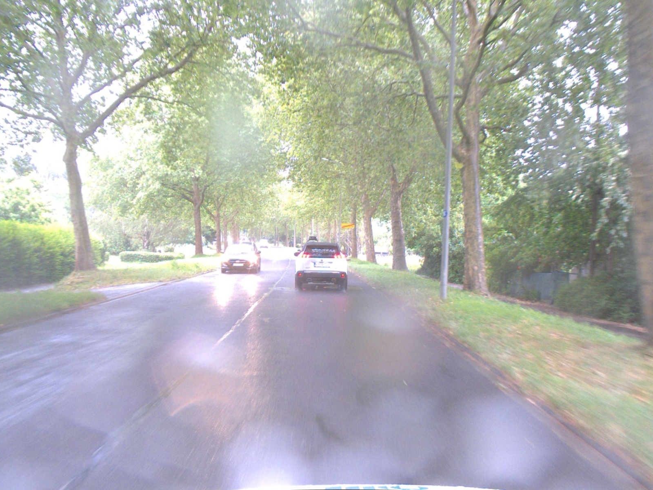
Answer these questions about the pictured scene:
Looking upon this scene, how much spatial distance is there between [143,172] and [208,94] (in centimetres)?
1773

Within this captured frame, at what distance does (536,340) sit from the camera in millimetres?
9779

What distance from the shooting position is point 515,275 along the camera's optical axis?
3441cm

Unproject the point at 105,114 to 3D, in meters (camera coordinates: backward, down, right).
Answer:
(-27.22, -5.11, -9.07)

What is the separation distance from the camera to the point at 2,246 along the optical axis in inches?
1105

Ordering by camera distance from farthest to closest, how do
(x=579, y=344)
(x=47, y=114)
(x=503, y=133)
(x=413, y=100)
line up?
(x=47, y=114)
(x=413, y=100)
(x=503, y=133)
(x=579, y=344)

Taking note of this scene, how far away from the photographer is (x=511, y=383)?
24.0 ft

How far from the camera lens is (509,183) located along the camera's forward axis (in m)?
24.9

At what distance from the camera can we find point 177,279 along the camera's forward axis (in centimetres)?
2564

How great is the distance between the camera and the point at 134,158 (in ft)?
165

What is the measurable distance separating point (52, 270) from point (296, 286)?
18234mm

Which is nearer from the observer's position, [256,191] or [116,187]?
[116,187]

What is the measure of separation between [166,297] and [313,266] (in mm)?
4971

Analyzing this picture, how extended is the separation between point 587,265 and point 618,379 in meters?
20.8

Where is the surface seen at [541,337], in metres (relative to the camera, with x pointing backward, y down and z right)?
(-9.88, 1.34, 3.25)

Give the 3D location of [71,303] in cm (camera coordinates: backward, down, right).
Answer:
(-1477, 123, -565)

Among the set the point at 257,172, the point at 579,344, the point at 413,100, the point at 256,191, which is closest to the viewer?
the point at 579,344

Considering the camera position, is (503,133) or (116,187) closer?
(503,133)

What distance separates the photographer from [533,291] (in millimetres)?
31816

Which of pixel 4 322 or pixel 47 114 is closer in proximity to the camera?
pixel 4 322

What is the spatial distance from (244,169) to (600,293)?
41.7 m

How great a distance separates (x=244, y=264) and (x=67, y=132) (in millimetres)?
10377

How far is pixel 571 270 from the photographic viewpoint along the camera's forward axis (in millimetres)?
28220
